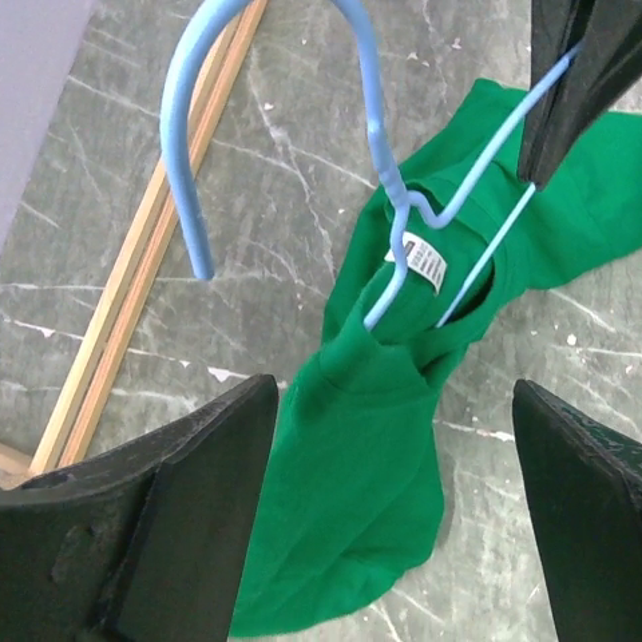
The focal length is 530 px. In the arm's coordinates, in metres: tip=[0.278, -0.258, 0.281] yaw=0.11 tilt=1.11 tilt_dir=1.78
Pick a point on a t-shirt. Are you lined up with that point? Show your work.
T-shirt: pixel (597, 217)
Where the gripper would land if lowered vertically: (475, 428)
Error right in the picture ≈ 0.096 m
Error up in the picture ≈ 0.152 m
Picture right, in the arm's axes = (cos(yaw), sin(yaw)) = (cos(0.11), sin(0.11)) = (0.994, 0.110)
Picture up, in the arm's axes = (-sin(yaw), cos(yaw)) = (-0.110, 0.994)
Move = error right × picture right + error up × picture up = 0.096 × (0.994, 0.110) + 0.152 × (-0.110, 0.994) = (0.079, 0.162) m
Goal = tip + move = (0.278, -0.258) + (0.079, 0.162) = (0.357, -0.096) m
Length of the move = √(0.079² + 0.162²) = 0.180 m
Lined up (within 0.02 m)? 0.180 ≥ 0.02, so no
